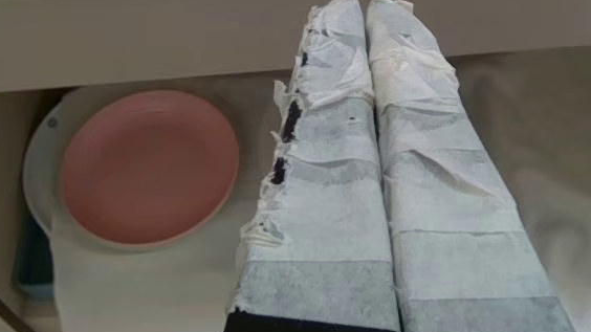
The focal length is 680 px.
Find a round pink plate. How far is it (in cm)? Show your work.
Location: (150, 166)
Opposite edges: (74, 218), (224, 118)
Size in pixels = √((224 - 74)² + (218 - 118)²) = 180 px
Actual size ≈ 19.8 cm
Distance = focal length × actual size / size in pixels = 680 × 19.8 / 180 = 74.8 cm
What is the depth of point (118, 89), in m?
0.81
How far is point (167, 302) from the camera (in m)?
0.71
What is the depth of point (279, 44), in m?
0.41
